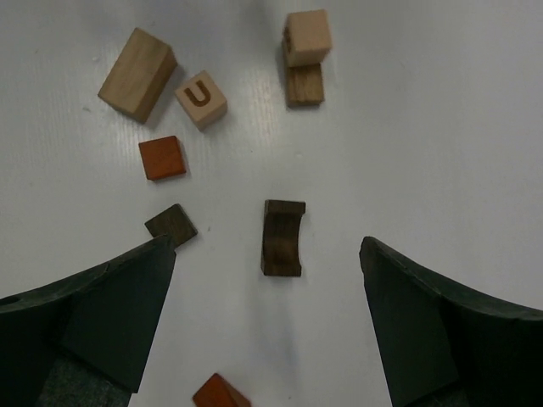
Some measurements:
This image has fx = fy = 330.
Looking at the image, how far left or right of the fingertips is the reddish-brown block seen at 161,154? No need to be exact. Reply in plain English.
Probably 9 cm left.
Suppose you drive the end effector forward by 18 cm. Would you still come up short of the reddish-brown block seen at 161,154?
No
